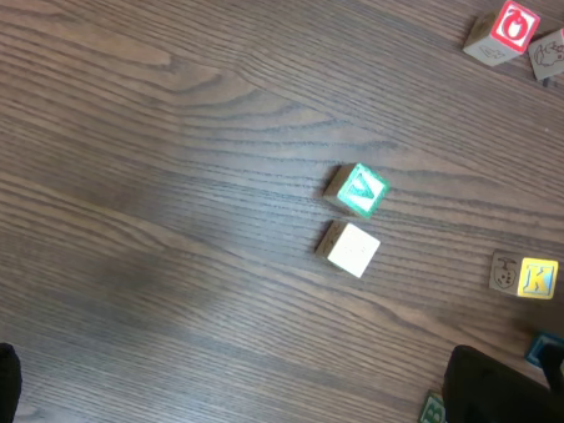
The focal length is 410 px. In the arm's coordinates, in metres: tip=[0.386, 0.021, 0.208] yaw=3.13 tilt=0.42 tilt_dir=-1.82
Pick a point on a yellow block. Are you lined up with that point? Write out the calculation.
Yellow block: pixel (539, 268)
Spot straight below the gripper: (193, 255)
Gap right in the picture ≈ 0.259 m
Gap up in the picture ≈ -0.006 m
Picture right, in the arm's axes = (cos(yaw), sin(yaw)) = (cos(3.13), sin(3.13)) = (-1.000, 0.012)
Picture up, in the arm's axes = (-sin(yaw), cos(yaw)) = (-0.012, -1.000)
Move = gap right * picture right + gap up * picture up = 0.259 * (-1.000, 0.012) + (-0.006) * (-0.012, -1.000) = (-0.259, 0.009) m
Target = tip + move = (0.386, 0.021) + (-0.259, 0.009) = (0.127, 0.030) m
Length of the move = sqrt((-0.259)^2 + 0.009^2) = 0.259 m
Lined up (within 0.02 m)? 0.259 >= 0.02, so no
